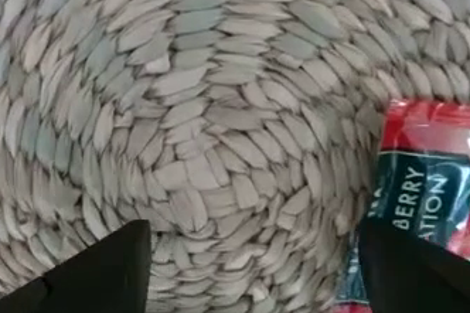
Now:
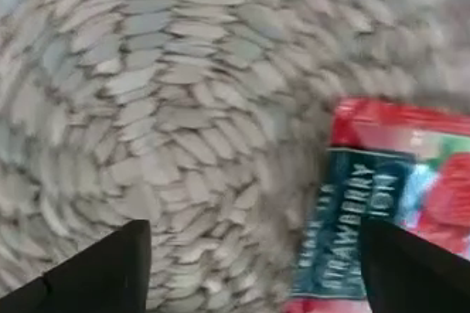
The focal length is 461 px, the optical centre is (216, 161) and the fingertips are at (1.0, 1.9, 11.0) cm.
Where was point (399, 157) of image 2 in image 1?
[452, 159]
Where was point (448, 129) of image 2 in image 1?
out of view
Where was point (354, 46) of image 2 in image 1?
[410, 43]
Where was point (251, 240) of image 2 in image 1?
[298, 246]
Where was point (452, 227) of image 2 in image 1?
out of view
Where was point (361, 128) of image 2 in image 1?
[413, 129]
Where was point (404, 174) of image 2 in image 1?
[456, 176]
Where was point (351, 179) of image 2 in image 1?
[403, 182]
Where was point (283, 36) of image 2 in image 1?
[338, 33]
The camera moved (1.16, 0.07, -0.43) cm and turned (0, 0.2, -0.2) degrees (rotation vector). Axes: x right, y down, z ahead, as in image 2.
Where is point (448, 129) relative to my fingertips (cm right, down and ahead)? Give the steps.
Match in image 1: out of view, so can't triangulate
Depth ≈ 11.4 cm
Right of the camera = (x - centre x) · depth / focal length = (448 - 216) · 11.4 / 461 = 5.7 cm
Down from the camera = (y - centre y) · depth / focal length = (129 - 161) · 11.4 / 461 = -0.8 cm
From the fingertips = (right, down, depth) - fingertips = (5.7, -0.8, 11.4) - (1.0, 1.9, 11.0) = (4.7, -2.7, 0.4) cm
Would closing now pinch that exact spot? no
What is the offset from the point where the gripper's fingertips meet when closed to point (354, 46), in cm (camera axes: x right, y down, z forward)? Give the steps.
Match in image 1: (410, 43)
Lens distortion: small
Corrected for the turn = (410, 43) rotated by (0, -0.2, 0.2) degrees = (409, 44)
Shift in x = 409 - 354 = 55 px
Pixels from centre = 409 - 216 = 193 px
Depth = (focal length · move right - pixels from centre · move ahead) / shift = (461 · 1.16 - 193 · (-0.43)) / 55 = (534.76 - (-82.99)) / 55 = 617.75 / 55 = 11.2 cm
Right of the camera = (x - centre x) · depth / focal length = (354 - 216) · 11.2 / 461 = 3.4 cm
Down from the camera = (y - centre y) · depth / focal length = (46 - 161) · 11.2 / 461 = -2.8 cm
From the fingertips = (right, down, depth) - fingertips = (3.4, -2.8, 11.2) - (1.0, 1.9, 11.0) = (2.4, -4.7, 0.2) cm
Would closing now pinch that exact spot? no
